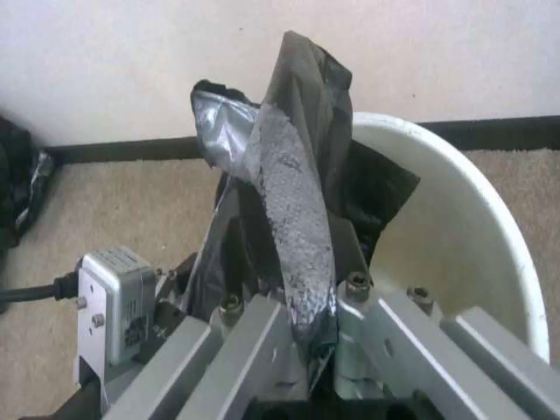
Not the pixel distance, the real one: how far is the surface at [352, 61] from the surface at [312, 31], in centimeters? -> ~7.3 centimetres
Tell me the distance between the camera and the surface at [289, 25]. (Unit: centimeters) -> ~40.2 centimetres
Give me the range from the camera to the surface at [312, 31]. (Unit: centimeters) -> ~40.5 centimetres
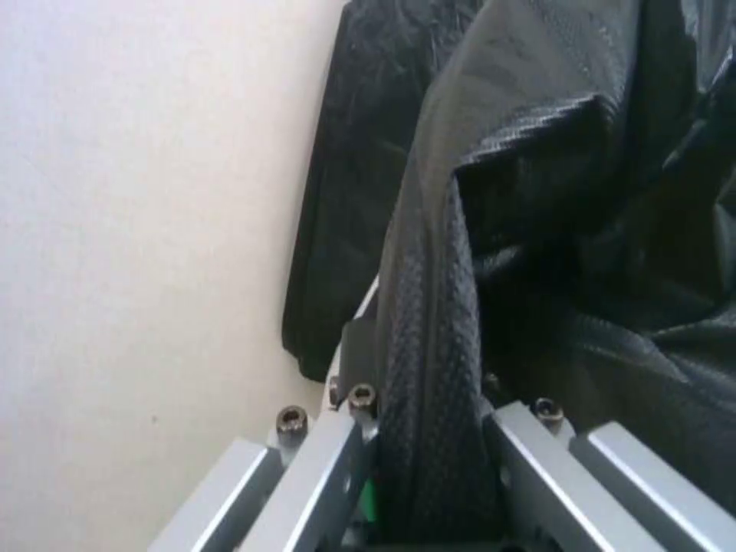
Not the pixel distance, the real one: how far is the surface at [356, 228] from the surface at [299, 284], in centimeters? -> ~6.3 centimetres
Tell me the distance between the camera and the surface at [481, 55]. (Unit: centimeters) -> ~12.0 centimetres
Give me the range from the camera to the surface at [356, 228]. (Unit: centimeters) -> ~32.3 centimetres
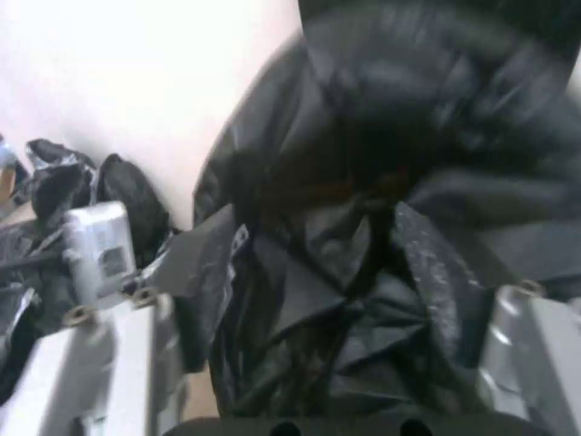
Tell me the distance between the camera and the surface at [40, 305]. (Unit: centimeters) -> ~54.9 centimetres
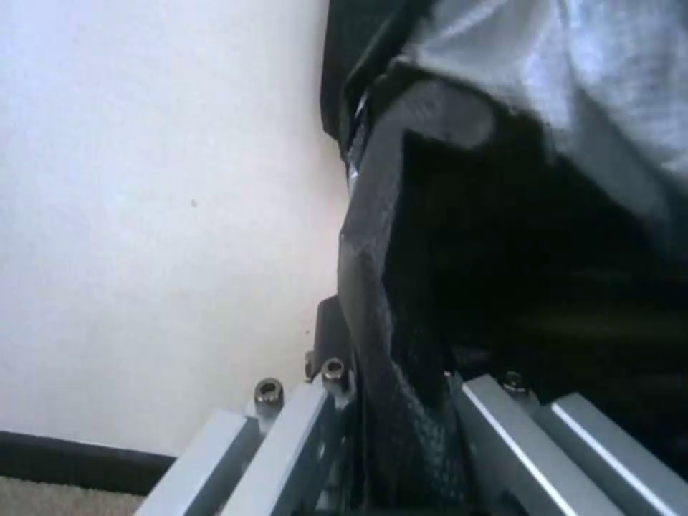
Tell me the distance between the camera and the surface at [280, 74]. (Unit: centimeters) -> ~29.9 centimetres
